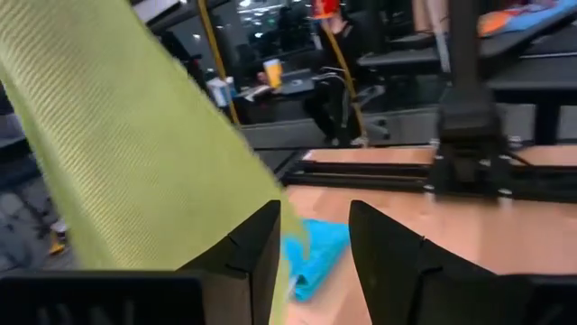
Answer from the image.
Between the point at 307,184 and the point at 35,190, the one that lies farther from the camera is the point at 35,190.
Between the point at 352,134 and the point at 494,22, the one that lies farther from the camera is the point at 352,134.
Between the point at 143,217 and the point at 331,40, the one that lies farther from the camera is the point at 331,40.
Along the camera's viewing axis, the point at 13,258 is 2.4 m out.
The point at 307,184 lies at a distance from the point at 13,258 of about 3.0 m.
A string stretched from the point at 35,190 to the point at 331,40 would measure 3.5 m.
